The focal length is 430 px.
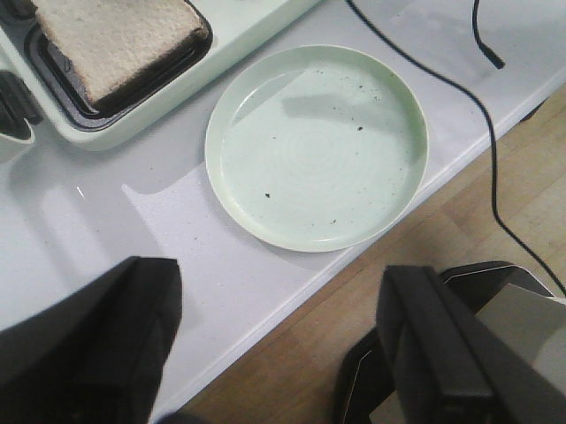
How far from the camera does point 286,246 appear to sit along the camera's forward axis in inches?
13.52

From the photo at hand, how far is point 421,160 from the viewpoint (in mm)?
353

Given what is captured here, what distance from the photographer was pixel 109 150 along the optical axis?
39.8cm

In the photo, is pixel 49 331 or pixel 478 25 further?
pixel 478 25

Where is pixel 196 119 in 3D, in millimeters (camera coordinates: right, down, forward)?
(-80, -67, 398)

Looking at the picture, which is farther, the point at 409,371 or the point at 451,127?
the point at 451,127

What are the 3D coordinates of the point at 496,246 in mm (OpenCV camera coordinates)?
(539, 136, 1105)

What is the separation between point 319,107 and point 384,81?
0.060 meters

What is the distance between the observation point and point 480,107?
37.5cm

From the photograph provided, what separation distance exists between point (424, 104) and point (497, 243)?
86.2 cm

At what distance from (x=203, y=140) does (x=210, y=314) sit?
152 mm

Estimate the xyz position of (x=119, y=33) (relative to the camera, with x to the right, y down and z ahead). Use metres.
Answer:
(-0.129, -0.125, 0.343)

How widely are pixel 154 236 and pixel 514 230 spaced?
102.0 centimetres

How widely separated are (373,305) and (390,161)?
79.2 cm

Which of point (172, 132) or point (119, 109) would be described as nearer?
point (119, 109)

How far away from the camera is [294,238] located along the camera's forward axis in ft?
1.162

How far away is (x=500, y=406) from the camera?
0.225 feet

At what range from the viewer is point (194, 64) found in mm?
348

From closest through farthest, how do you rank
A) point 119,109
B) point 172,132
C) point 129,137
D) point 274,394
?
point 119,109 → point 129,137 → point 172,132 → point 274,394

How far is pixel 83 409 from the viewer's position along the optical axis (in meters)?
0.074

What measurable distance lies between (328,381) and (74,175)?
849 millimetres

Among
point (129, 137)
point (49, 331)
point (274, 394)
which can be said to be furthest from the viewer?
point (274, 394)

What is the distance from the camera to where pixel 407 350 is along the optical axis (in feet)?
0.294
